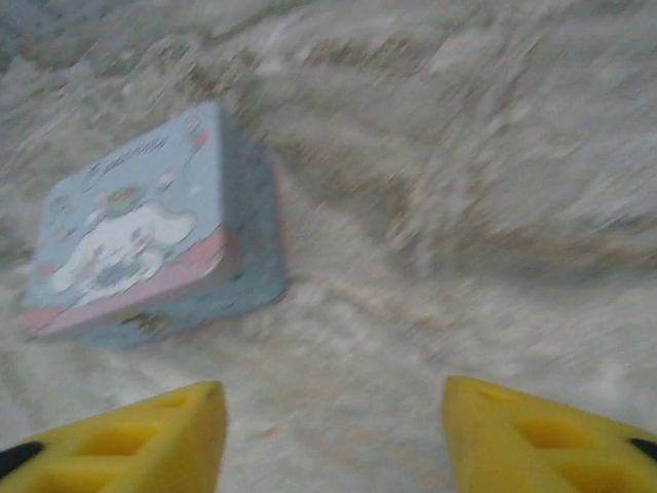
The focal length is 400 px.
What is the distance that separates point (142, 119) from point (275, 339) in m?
0.311

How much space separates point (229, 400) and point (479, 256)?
186 mm

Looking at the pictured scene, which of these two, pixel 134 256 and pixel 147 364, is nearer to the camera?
pixel 134 256

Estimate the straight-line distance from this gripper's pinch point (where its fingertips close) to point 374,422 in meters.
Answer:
0.146

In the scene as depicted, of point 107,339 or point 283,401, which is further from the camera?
point 107,339

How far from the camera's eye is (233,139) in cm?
27.0

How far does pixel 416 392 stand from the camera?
0.219m

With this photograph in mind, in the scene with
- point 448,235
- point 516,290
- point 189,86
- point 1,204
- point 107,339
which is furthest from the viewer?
point 1,204

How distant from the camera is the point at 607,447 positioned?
0.061 metres

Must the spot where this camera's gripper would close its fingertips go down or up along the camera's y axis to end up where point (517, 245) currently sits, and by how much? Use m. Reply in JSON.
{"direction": "up", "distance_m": 0.036}

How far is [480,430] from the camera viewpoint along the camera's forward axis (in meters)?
0.072

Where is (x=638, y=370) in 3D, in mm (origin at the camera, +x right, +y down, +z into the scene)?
(140, 57, 181)

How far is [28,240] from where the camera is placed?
1.480 feet

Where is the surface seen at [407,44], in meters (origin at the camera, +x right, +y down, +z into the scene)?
(0.059, -0.155, 0.307)

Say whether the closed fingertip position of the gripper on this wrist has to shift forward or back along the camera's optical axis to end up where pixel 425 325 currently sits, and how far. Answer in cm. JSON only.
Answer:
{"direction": "forward", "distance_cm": 13.6}

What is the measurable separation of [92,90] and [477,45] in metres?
0.475

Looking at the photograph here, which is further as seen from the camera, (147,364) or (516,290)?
(147,364)

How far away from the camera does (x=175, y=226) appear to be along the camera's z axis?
0.776 ft

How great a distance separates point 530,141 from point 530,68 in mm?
54

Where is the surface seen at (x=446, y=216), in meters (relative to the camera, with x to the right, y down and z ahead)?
(0.071, -0.018, 0.247)

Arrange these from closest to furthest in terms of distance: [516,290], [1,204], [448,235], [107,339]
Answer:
[516,290]
[448,235]
[107,339]
[1,204]

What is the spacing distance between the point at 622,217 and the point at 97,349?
1.280 feet

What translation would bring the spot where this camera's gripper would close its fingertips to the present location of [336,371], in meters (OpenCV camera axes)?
(0.002, 0.040, 0.150)

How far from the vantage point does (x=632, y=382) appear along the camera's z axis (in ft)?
0.591

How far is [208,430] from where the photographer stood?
0.275 ft

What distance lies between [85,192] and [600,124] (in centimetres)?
34.2

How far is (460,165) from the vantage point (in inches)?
10.01
